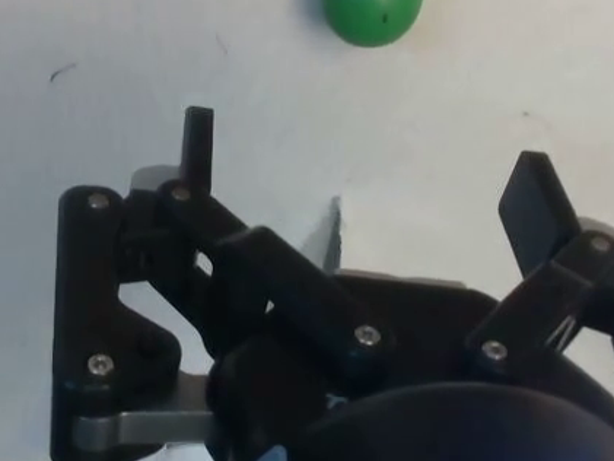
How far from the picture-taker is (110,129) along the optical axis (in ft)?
1.45

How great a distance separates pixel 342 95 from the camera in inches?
17.02

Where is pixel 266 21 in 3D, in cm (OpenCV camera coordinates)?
(-1.9, -9.5, 41.0)

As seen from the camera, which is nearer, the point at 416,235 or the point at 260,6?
the point at 260,6

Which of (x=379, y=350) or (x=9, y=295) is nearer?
(x=379, y=350)

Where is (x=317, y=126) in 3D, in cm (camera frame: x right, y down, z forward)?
(0.5, -5.1, 44.2)

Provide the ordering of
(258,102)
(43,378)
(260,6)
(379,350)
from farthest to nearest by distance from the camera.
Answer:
(43,378), (258,102), (260,6), (379,350)

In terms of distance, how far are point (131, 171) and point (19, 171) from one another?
59 mm

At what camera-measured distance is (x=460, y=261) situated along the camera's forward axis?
1.610ft

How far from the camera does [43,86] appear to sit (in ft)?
1.41

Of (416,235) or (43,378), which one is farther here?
(43,378)

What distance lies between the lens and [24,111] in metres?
0.44

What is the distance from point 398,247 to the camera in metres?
0.48

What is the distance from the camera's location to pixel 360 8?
0.37 metres

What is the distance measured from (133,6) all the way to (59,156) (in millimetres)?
92

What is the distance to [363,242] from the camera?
48.2 centimetres

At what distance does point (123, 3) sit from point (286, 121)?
95 mm

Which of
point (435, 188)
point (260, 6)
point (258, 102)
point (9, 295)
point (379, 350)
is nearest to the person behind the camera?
point (379, 350)

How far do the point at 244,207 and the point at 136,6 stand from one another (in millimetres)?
118

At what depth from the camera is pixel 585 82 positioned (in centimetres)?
43.0

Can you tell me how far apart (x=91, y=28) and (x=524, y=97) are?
0.21m

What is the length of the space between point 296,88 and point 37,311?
8.21 inches

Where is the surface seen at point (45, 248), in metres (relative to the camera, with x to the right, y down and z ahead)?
(-0.145, 0.010, 0.485)
